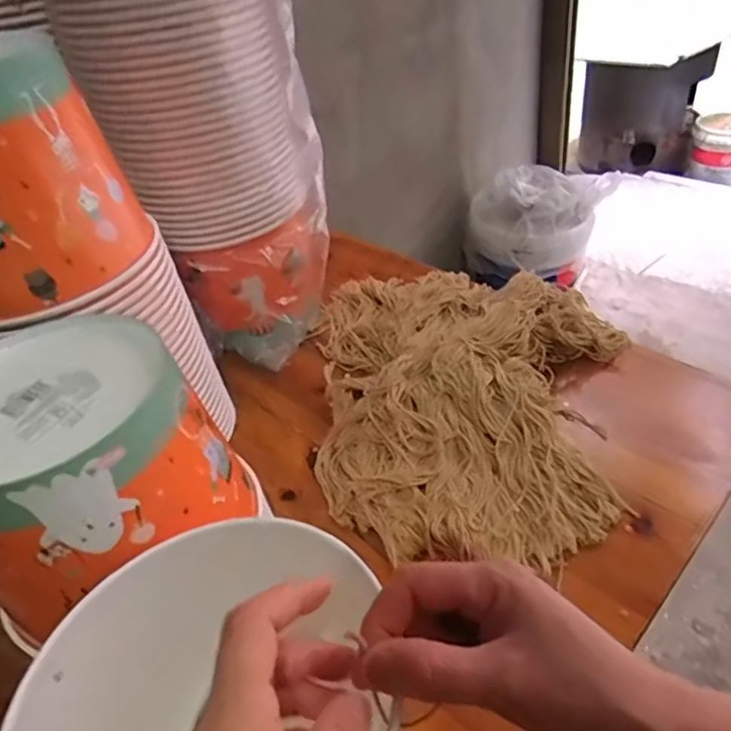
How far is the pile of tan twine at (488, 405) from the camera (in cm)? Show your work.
Endpoints: (315, 342), (630, 342)
Real size ≈ 28.4 cm
Size in pixels = 630 − 315 = 315 px
Focal length ≈ 600 px
Distance from the camera = focal length × real size / size in pixels = 600 × 28.4 / 315 = 54.1 cm
